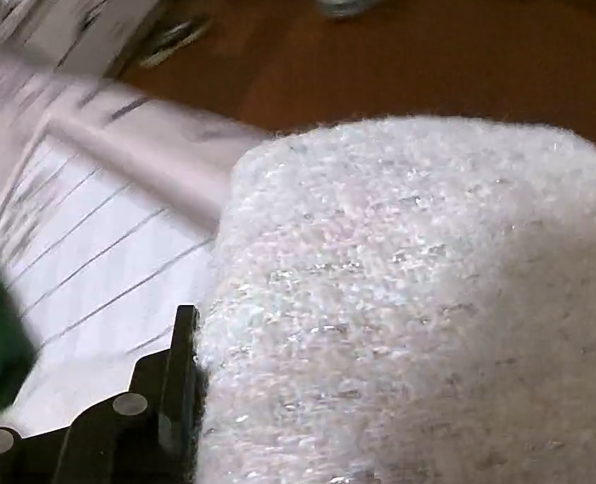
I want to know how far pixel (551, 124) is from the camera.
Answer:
Maybe 57.7 cm.
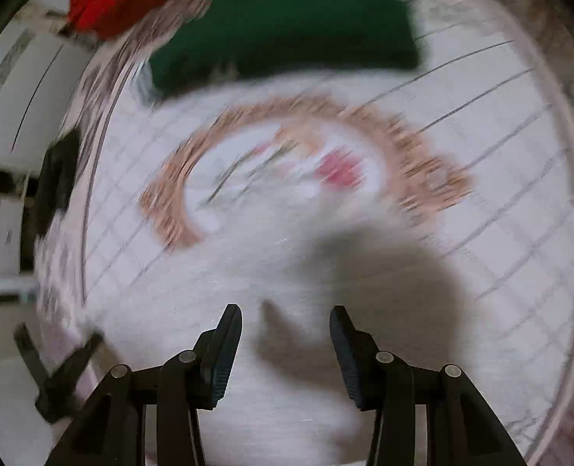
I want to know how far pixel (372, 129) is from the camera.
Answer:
Maybe 17.8 cm.
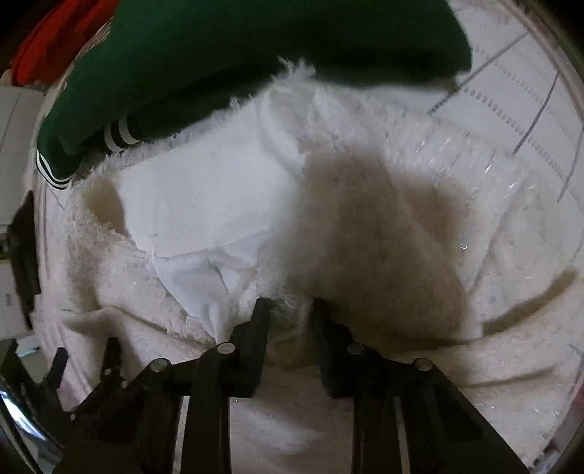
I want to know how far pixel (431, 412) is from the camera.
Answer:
Maybe 4.3 cm.
